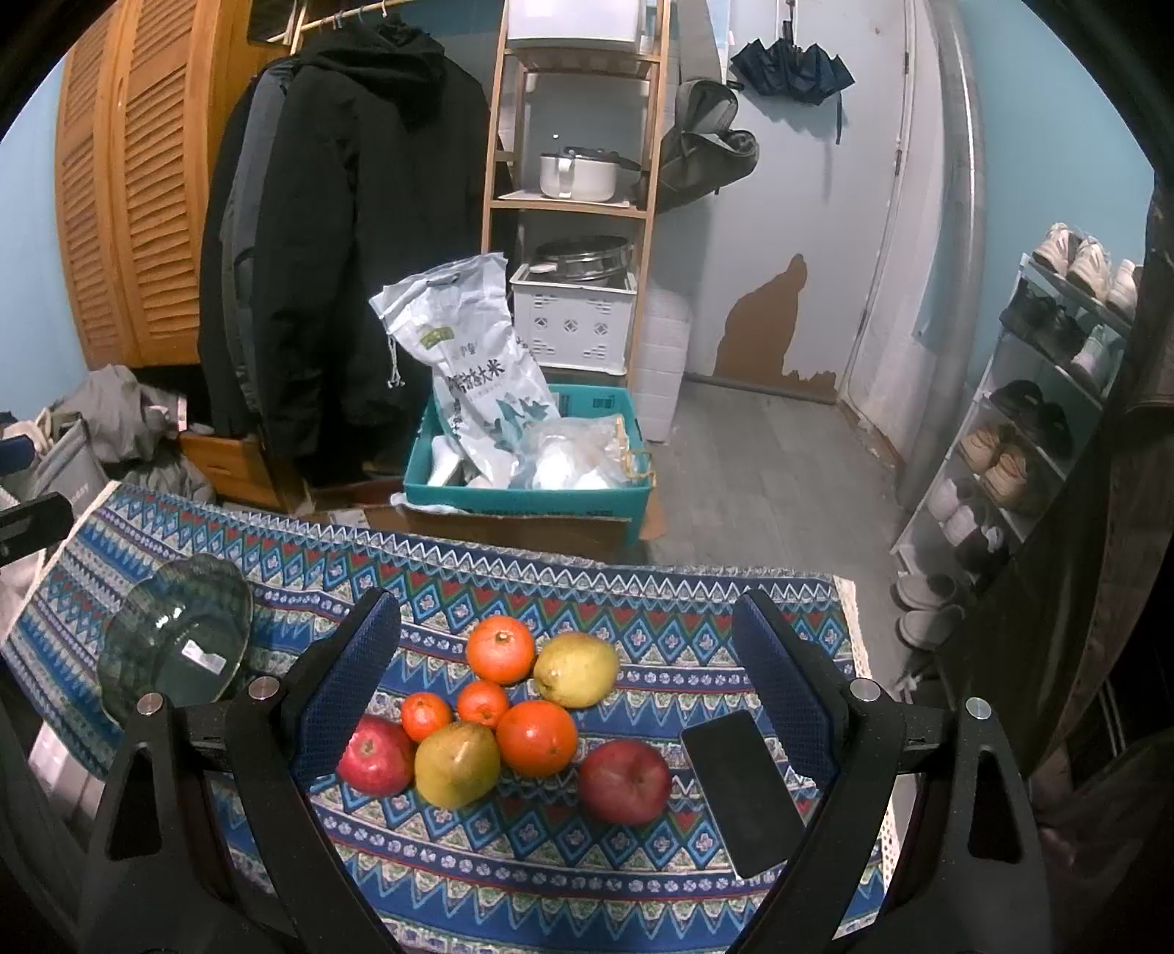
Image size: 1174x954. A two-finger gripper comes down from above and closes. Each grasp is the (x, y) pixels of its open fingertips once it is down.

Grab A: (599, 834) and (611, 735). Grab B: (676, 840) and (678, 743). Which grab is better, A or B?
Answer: A

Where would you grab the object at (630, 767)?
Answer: [[580, 752], [666, 817]]

